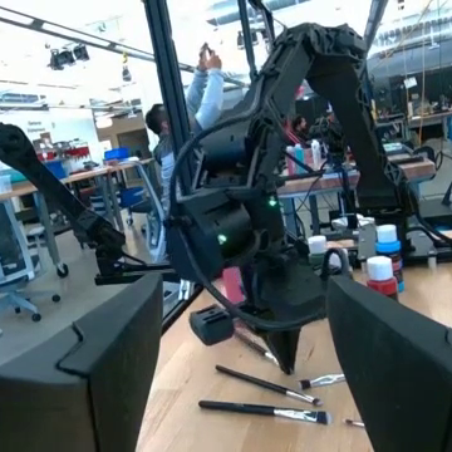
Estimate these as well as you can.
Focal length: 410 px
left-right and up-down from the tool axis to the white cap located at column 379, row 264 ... 18.3 cm to the right, 15.4 cm down
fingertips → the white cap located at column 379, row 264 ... 40.5 cm
